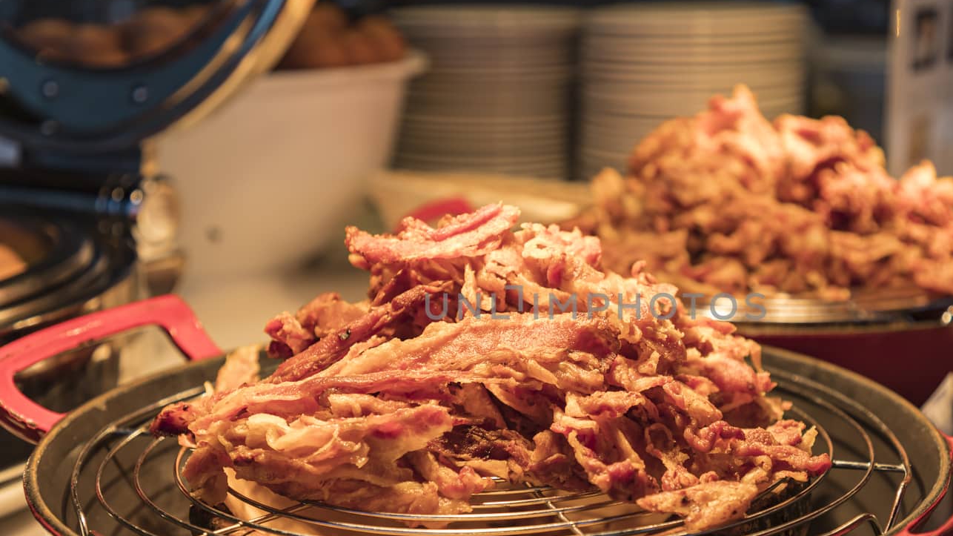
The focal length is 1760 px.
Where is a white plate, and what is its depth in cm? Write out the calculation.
Pixel: (691, 15)
Edges: (585, 20), (805, 13)
Apparent size = sqrt((805 - 585)^2 + (20 - 13)^2) = 220 px
Actual size ≈ 17.2 cm
Depth = focal length * actual size / apparent size = 1760 * 17.2 / 220 = 137.6 cm
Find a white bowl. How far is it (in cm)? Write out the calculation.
Pixel: (282, 162)
Edges: (181, 243), (424, 55)
Apparent size = sqrt((424 - 181)^2 + (243 - 55)^2) = 307 px
Actual size ≈ 20.0 cm
Depth = focal length * actual size / apparent size = 1760 * 20.0 / 307 = 114.7 cm
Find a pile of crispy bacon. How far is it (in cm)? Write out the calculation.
Pixel: (495, 385)
Edges: (167, 409), (812, 433)
Apparent size = sqrt((812 - 167)^2 + (433 - 409)^2) = 645 px
Actual size ≈ 23.3 cm
Depth = focal length * actual size / apparent size = 1760 * 23.3 / 645 = 63.6 cm
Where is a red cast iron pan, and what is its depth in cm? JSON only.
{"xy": [946, 322], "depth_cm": 80.3}
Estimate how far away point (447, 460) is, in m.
0.629
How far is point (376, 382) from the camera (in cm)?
61.6
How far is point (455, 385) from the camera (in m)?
0.635
